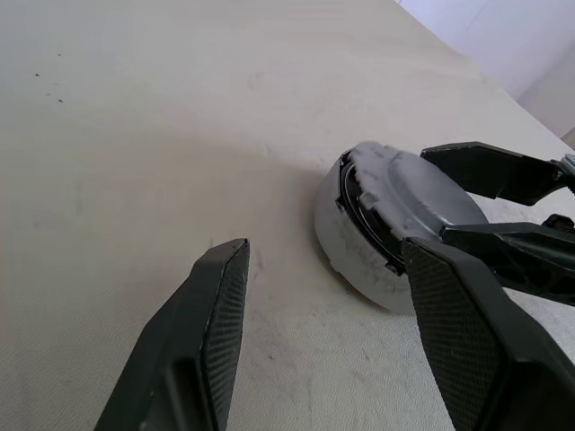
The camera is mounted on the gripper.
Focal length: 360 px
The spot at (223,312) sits 0.075 m from the camera.
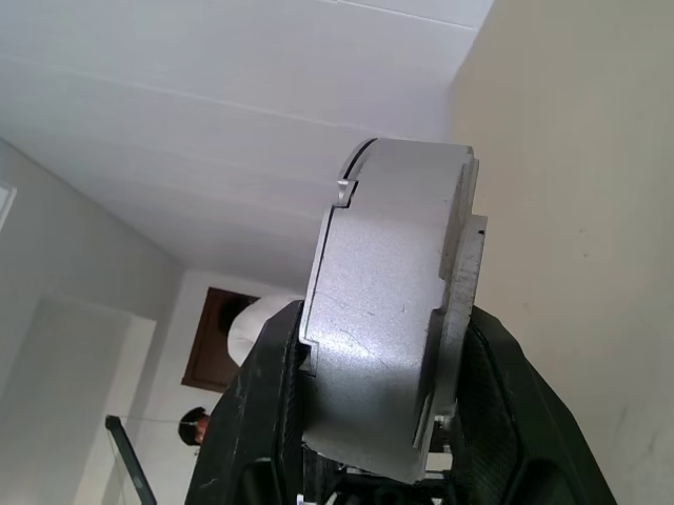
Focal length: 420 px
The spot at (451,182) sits 0.084 m from the camera.
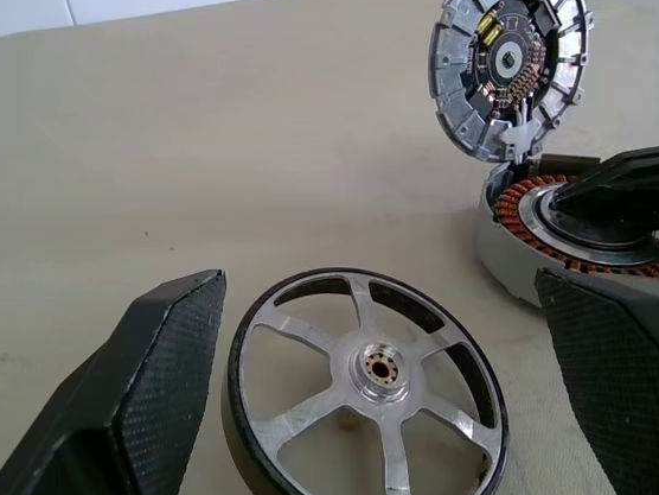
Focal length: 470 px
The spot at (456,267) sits 0.208 m from the camera.
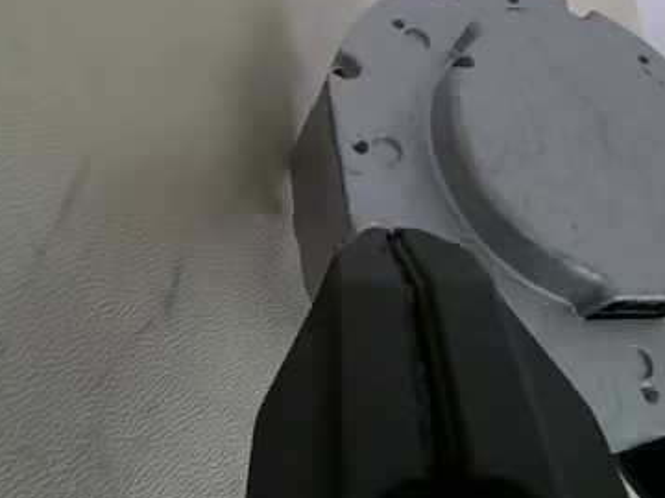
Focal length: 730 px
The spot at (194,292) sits 0.139 m from the camera.
